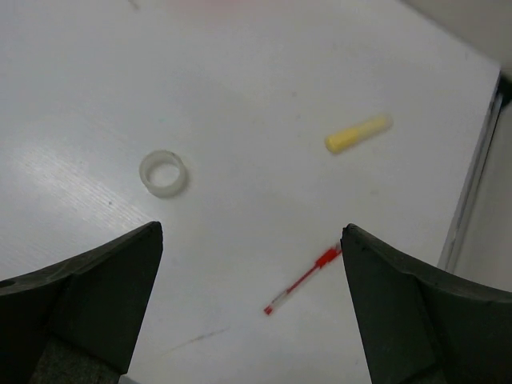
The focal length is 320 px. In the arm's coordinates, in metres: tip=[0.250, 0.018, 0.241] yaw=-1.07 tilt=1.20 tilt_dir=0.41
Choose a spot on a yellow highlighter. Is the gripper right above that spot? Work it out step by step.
Yellow highlighter: at (344, 139)
Going straight down, the gripper lands at: (215, 266)
Gap right in the image: about 0.168 m
Gap up in the image: about 0.175 m
Image right, in the arm's axes = (cos(yaw), sin(yaw)) = (cos(-1.07), sin(-1.07)) = (0.480, -0.877)
Image up, in the arm's axes = (-sin(yaw), cos(yaw)) = (0.877, 0.480)
Move = gap right * image right + gap up * image up = 0.168 * (0.480, -0.877) + 0.175 * (0.877, 0.480) = (0.234, -0.063) m
Goal = tip + move = (0.250, 0.018) + (0.234, -0.063) = (0.484, -0.045) m
Length of the move = sqrt(0.234^2 + (-0.063)^2) = 0.242 m
Lined up (within 0.02 m)? 0.242 >= 0.02, so no
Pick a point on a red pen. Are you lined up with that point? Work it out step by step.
Red pen: at (333, 252)
Going straight down, the gripper lands at: (215, 266)
Gap right in the image: about 0.144 m
Gap up in the image: about 0.020 m
Image right, in the arm's axes = (cos(yaw), sin(yaw)) = (cos(-1.07), sin(-1.07)) = (0.480, -0.877)
Image up, in the arm's axes = (-sin(yaw), cos(yaw)) = (0.877, 0.480)
Move = gap right * image right + gap up * image up = 0.144 * (0.480, -0.877) + 0.020 * (0.877, 0.480) = (0.087, -0.117) m
Goal = tip + move = (0.250, 0.018) + (0.087, -0.117) = (0.337, -0.099) m
Length of the move = sqrt(0.087^2 + (-0.117)^2) = 0.146 m
Lined up (within 0.02 m)? 0.146 >= 0.02, so no
